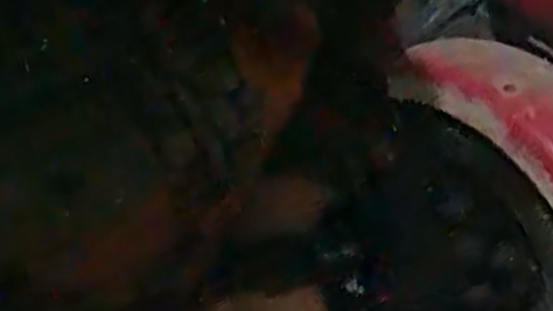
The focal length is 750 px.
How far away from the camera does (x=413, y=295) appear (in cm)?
78.1

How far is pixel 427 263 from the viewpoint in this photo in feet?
2.53

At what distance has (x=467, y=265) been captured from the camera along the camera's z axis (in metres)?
0.73

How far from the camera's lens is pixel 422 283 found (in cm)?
77.1

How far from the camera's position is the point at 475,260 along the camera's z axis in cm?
72.2

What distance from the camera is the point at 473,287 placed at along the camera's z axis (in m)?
0.74

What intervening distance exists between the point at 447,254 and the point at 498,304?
70mm

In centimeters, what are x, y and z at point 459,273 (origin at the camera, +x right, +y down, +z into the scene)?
(18.3, 11.8, 74.0)

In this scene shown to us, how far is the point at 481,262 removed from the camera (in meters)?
0.72

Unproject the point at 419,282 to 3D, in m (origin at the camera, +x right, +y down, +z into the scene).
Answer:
(0.149, 0.132, 0.772)

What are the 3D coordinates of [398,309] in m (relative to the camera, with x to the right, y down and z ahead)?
(0.129, 0.163, 0.786)

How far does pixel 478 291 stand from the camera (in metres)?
0.73

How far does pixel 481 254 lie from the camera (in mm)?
714
